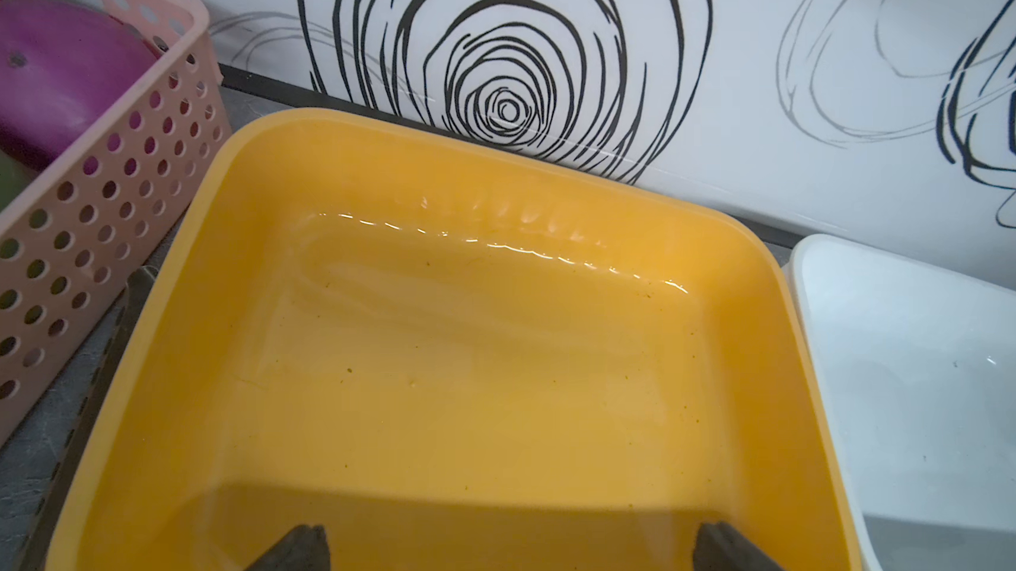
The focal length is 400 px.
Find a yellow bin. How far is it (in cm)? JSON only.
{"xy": [467, 354], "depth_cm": 26.3}
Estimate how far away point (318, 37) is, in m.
0.31
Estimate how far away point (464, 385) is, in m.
0.26
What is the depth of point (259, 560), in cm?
8.0
